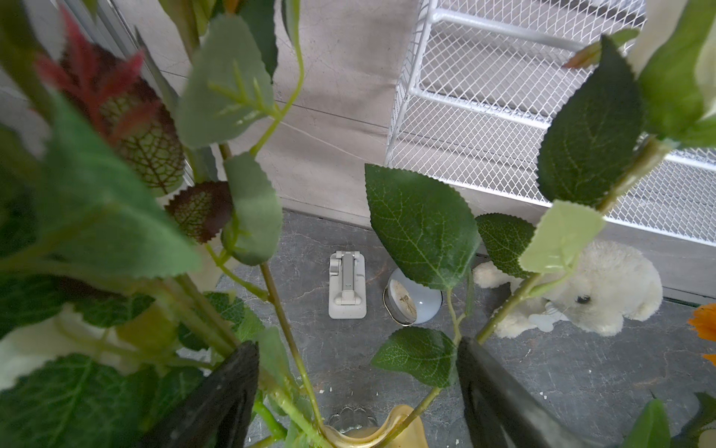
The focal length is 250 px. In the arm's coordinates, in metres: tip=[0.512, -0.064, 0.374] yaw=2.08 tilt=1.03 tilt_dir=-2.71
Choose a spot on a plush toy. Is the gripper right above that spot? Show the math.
Plush toy: pixel (588, 295)
Spot straight below the gripper: (328, 374)
Error right in the picture ≈ 0.307 m
Error up in the picture ≈ 0.074 m
Picture right, in the arm's axes = (cos(yaw), sin(yaw)) = (cos(2.08), sin(2.08)) = (-0.487, 0.873)
Picture up, in the arm's axes = (-sin(yaw), cos(yaw)) = (-0.873, -0.487)
Move = error right * picture right + error up * picture up = 0.307 * (-0.487, 0.873) + 0.074 * (-0.873, -0.487) = (-0.214, 0.232) m
Goal = tip + move = (0.512, -0.064) + (-0.214, 0.232) = (0.298, 0.168) m
Length of the move = sqrt((-0.214)^2 + 0.232^2) = 0.316 m
Lined up (within 0.02 m)? 0.316 >= 0.02, so no
